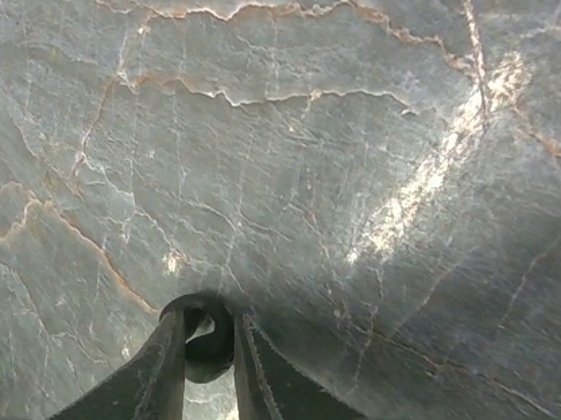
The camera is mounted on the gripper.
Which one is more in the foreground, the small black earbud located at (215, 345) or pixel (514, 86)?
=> Pixel (514, 86), it seems.
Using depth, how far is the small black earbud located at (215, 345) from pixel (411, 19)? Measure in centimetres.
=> My estimate is 9.7 cm.
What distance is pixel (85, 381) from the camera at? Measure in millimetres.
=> That's 203 mm.
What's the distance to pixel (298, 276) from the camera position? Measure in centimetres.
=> The depth is 13.9 cm.
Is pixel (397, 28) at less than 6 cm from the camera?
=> no
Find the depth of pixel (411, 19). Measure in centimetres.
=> I'd estimate 11.5 cm.
